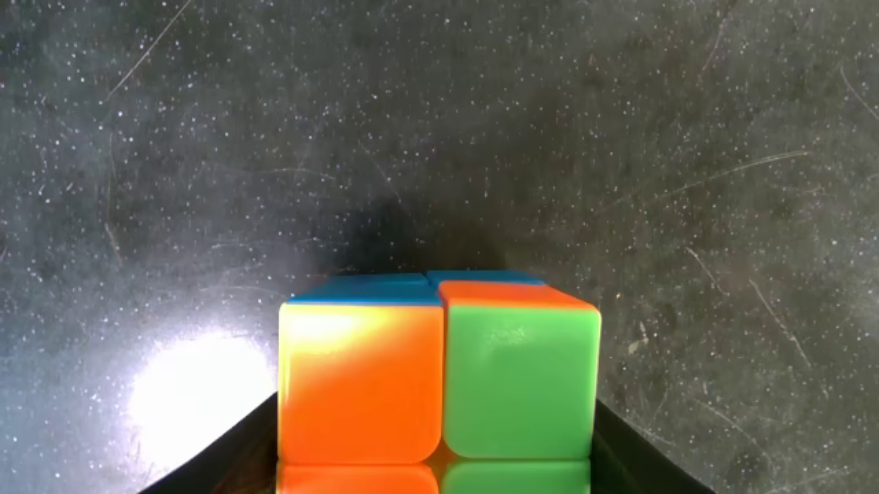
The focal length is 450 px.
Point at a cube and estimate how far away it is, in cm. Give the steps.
Location: (519, 327)
Opposite edges: (447, 370), (596, 370)
Size in pixels = 596 - 447 = 149 px
Actual size: about 2.5 cm
Depth = focal length * actual size / size in pixels = 450 * 2.5 / 149 = 7.6 cm
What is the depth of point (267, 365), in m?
0.114
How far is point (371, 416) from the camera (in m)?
0.070
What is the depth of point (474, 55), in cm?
11.3
